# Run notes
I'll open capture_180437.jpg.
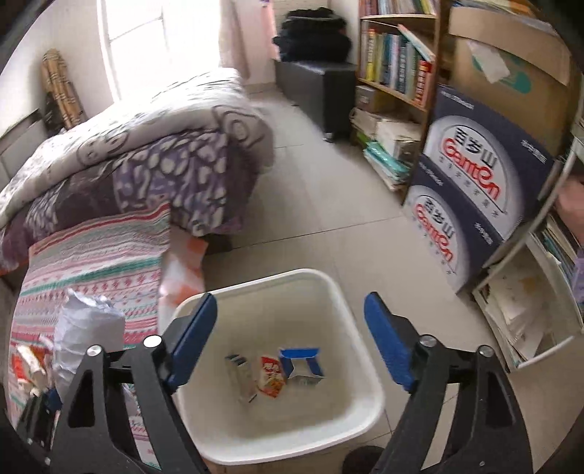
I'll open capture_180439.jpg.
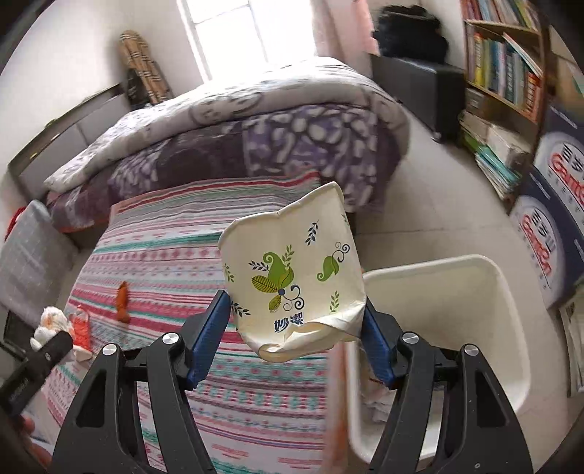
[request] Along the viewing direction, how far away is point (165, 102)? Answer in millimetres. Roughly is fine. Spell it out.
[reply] One thousand four hundred ninety millimetres.
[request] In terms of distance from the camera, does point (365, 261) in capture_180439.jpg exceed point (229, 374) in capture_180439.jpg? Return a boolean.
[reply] True
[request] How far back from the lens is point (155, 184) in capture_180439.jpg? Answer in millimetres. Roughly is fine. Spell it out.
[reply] Five hundred fifteen millimetres.
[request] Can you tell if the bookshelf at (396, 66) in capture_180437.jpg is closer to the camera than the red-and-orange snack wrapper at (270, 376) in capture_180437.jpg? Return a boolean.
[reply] False
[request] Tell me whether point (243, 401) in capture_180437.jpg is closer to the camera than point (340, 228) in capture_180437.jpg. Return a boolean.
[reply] True
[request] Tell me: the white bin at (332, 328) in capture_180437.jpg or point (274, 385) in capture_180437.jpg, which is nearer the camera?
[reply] The white bin at (332, 328) in capture_180437.jpg.
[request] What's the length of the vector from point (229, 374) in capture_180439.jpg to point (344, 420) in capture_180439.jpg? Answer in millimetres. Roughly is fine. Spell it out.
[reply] One hundred twenty-nine millimetres.
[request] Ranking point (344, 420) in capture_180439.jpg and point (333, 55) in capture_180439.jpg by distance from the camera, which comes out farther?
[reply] Point (333, 55) in capture_180439.jpg.
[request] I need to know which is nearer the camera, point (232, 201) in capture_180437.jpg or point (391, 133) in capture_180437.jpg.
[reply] Point (232, 201) in capture_180437.jpg.
